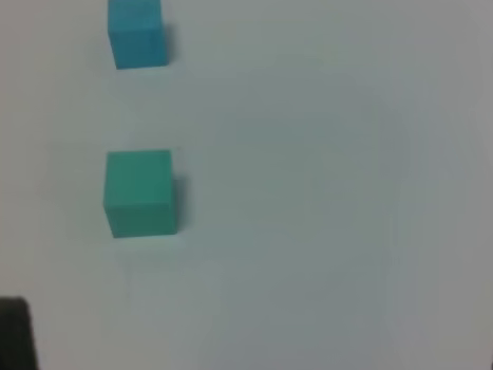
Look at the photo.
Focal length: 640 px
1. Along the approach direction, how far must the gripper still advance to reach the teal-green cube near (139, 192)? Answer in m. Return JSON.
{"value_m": 0.25}
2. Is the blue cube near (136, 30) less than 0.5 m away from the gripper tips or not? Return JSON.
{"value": true}
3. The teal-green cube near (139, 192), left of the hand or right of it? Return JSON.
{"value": "left"}
